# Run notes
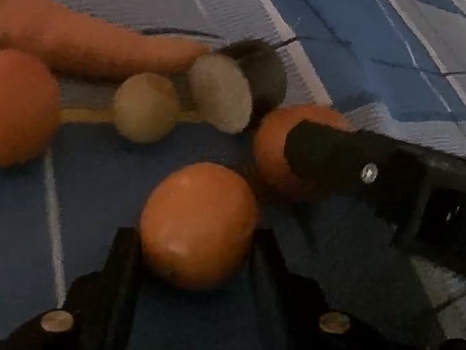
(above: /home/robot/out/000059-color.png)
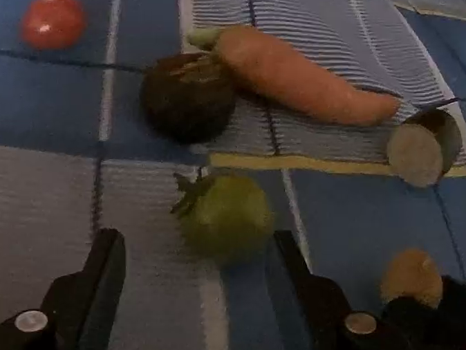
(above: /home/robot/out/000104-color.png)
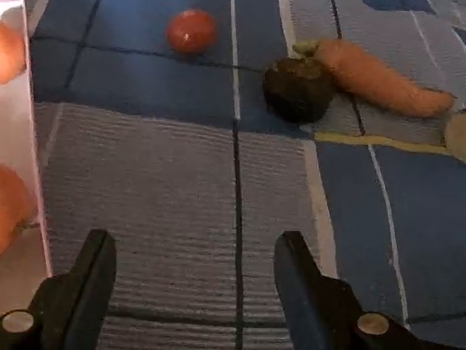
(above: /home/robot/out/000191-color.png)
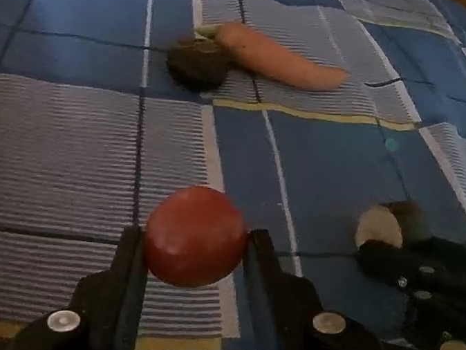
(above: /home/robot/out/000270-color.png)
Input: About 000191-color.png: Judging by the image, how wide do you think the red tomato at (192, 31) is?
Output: 3.1 cm
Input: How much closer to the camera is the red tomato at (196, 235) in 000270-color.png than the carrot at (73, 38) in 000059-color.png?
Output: 5.5 cm
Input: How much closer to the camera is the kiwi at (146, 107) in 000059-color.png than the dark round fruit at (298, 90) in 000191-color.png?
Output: 7.5 cm
